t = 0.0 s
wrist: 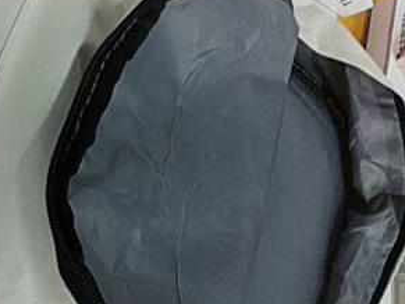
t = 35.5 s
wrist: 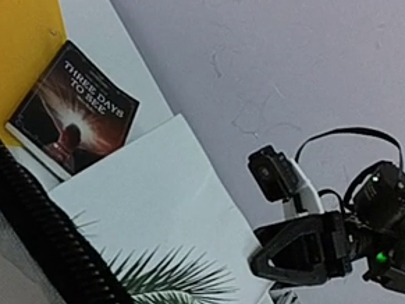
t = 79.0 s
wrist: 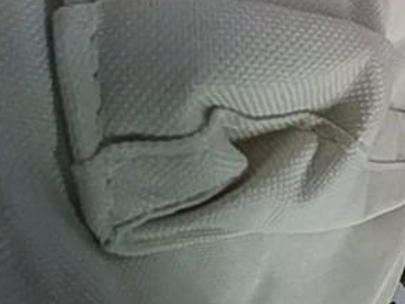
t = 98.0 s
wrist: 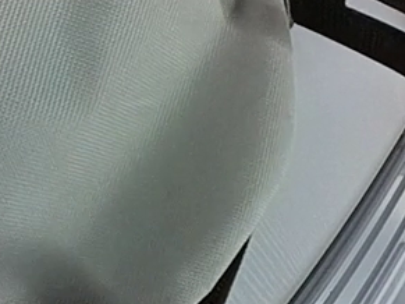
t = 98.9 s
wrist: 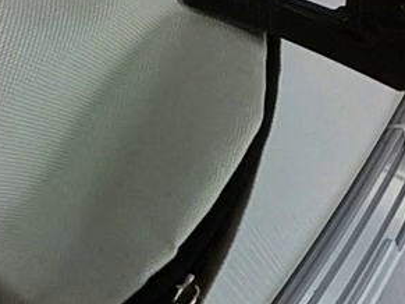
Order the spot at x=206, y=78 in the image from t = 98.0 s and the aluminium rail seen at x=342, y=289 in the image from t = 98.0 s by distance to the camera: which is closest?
It looks like the spot at x=206, y=78 in the image from t = 98.0 s is nearer.
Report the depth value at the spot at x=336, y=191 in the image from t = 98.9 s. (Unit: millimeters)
Roughly 380 mm from the viewpoint.
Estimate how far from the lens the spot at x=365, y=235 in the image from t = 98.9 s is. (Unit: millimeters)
The depth is 389 mm.
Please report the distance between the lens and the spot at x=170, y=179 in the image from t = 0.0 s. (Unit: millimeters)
Somewhere near 230 mm.
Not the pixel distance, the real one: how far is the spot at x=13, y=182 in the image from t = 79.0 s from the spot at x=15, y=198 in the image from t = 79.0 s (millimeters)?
Close to 3 mm.
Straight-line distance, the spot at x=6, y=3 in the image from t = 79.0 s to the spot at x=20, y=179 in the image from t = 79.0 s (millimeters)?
Approximately 30 mm.
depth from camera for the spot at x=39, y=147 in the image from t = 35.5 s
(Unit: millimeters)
Roughly 519 mm from the viewpoint.
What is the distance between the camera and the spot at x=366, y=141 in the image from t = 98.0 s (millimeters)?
It's roughly 400 mm from the lens.
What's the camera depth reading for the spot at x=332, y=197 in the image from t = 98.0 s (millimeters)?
370 mm, roughly.
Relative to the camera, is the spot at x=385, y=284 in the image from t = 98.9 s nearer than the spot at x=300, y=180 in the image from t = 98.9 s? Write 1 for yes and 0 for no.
0
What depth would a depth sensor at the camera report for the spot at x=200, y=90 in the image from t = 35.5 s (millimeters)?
Around 890 mm.
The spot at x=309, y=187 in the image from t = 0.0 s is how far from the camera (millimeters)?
Close to 369 mm.
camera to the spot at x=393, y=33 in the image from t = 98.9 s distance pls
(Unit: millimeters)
That's 132 mm.
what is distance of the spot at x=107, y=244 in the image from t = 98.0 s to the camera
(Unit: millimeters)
Estimated at 114 mm.
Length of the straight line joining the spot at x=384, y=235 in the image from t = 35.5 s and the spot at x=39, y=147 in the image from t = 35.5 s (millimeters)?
Best guess: 405 mm.
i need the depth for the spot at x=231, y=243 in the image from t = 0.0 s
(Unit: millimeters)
255 mm, roughly.
